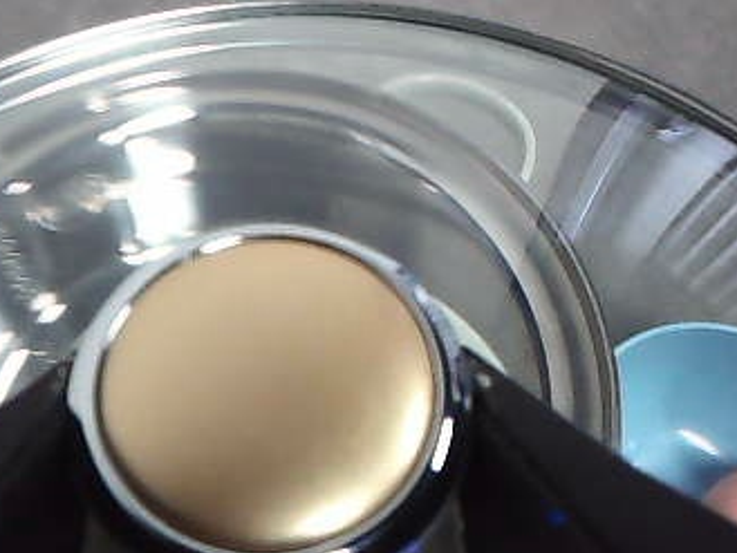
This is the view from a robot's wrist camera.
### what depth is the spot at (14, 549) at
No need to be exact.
About 10 centimeters

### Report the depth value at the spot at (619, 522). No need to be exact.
About 9 centimeters

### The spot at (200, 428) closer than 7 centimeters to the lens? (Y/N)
N

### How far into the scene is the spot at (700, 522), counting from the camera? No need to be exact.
About 9 centimeters

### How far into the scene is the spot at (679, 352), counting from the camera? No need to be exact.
About 43 centimeters

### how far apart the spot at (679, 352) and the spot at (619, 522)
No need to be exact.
About 35 centimeters

